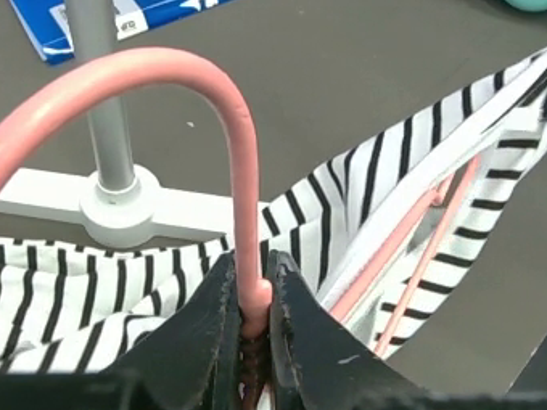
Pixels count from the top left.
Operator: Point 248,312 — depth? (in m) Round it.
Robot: ~0.11 meters
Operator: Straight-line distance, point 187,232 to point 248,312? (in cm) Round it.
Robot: ~33 centimeters
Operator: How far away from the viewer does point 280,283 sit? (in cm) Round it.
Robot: ~12 centimeters
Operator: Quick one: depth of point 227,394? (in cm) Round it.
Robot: ~7 centimeters
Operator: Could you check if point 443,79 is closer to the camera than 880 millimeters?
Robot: yep
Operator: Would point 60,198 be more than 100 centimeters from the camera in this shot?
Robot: nope
